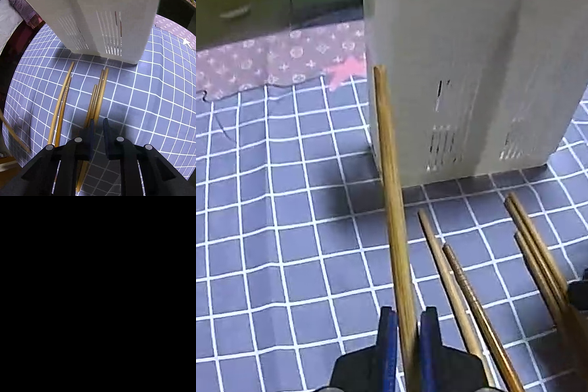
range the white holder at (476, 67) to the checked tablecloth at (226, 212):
19 cm
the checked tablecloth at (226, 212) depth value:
27 cm
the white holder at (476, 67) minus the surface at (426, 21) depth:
3 cm
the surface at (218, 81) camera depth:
36 cm
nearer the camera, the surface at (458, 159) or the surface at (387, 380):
the surface at (387, 380)
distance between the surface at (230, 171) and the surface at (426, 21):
19 cm
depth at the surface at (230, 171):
30 cm
